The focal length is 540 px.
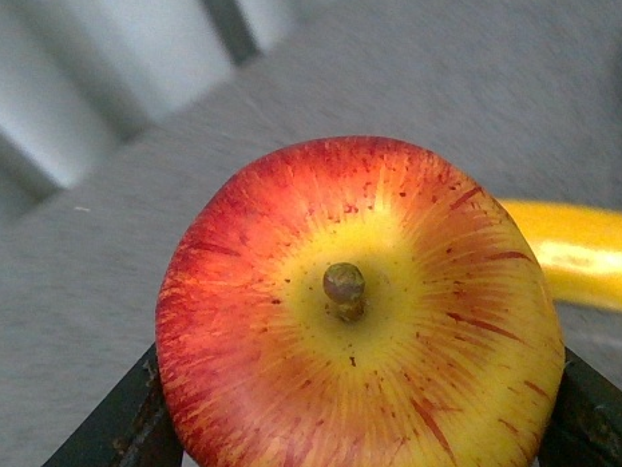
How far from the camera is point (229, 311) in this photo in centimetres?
7.9

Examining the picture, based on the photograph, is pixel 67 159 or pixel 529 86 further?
pixel 67 159

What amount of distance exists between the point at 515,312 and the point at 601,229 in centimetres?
15.7

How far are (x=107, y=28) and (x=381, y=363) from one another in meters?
0.338

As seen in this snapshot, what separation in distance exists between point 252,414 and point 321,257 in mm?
25

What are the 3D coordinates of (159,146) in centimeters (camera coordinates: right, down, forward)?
(-10.7, -6.1, 37.3)

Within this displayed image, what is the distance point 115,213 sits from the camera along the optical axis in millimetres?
348

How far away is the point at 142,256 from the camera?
320 mm

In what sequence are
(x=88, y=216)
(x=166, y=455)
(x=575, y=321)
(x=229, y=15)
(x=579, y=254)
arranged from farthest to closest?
1. (x=229, y=15)
2. (x=88, y=216)
3. (x=575, y=321)
4. (x=579, y=254)
5. (x=166, y=455)

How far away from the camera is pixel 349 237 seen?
3.25 inches

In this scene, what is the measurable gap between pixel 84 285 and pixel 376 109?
20.9 centimetres

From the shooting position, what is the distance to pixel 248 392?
74mm

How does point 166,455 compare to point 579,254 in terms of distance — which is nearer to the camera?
point 166,455

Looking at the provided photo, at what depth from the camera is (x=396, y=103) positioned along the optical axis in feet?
1.077

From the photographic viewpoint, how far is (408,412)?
0.071m

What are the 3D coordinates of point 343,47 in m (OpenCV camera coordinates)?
(0.022, -0.131, 0.375)

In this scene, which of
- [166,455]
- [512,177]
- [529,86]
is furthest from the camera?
[529,86]

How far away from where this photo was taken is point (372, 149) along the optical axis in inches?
3.51

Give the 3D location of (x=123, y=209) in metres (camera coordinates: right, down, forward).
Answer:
(-0.123, -0.016, 0.347)

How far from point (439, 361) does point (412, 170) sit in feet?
0.100

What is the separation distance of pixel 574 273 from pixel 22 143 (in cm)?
33.5

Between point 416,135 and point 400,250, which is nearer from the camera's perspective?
point 400,250

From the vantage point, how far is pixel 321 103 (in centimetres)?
35.0
